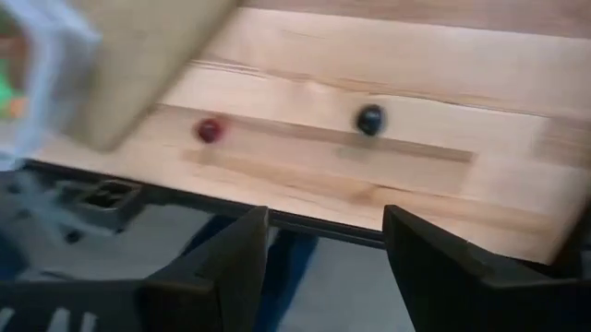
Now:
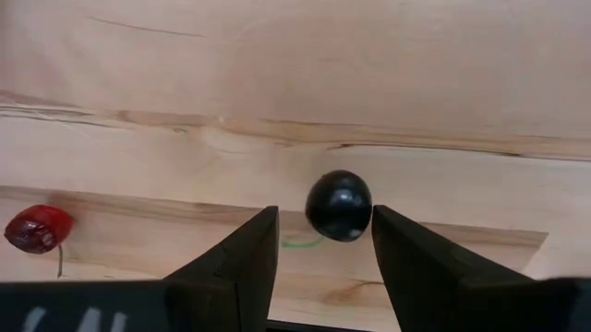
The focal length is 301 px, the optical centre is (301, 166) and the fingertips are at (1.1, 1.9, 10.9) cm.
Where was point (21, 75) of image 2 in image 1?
[232, 50]
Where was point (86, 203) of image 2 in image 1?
[233, 121]
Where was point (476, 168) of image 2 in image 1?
[433, 109]
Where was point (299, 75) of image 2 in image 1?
[358, 57]
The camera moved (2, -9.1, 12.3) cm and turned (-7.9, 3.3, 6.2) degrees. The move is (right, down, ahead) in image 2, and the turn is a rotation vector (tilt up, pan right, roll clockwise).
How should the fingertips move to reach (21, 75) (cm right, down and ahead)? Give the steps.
Same point in image 1: (232, 50)
Lens distortion: small
With the camera's turn undone = (232, 50) rotated by (7.9, -3.3, -6.2) degrees = (193, 7)
Disparity in x = 193 − 21 = 172 px
Pixels from centre = 193 − 301 = -108 px
Depth = (focal length × move right − pixels from centre × move ahead) ÷ disparity = (301 × 2 − (-108) × 12.3) ÷ 172 = (602 − (-1328.4)) ÷ 172 = 1930.4 ÷ 172 = 11.2 cm
Right of the camera ≈ -10.6 cm
Down from the camera ≈ -3.5 cm
Offset = (right, down, depth) − fingertips = (-10.6, -3.5, 11.2) − (1.1, 1.9, 10.9) = (-11.7, -5.4, 0.3) cm
Between the fingers? no
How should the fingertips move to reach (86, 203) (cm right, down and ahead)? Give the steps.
Same point in image 1: (233, 121)
Lens distortion: small
With the camera's turn undone = (233, 121) rotated by (7.9, -3.3, -6.2) degrees = (205, 85)
Disparity in x = 205 − 86 = 119 px
Pixels from centre = 205 − 301 = -96 px
Depth = (focal length × move right − pixels from centre × move ahead) ÷ disparity = (301 × 2 − (-96) × 12.3) ÷ 119 = (602 − (-1180.8)) ÷ 119 = 1782.8 ÷ 119 = 15.0 cm
Right of the camera ≈ -10.9 cm
Down from the camera ≈ 1.8 cm
Offset = (right, down, depth) − fingertips = (-10.9, 1.8, 15.0) − (1.1, 1.9, 10.9) = (-12.0, -0.1, 4.1) cm
Between the fingers? no
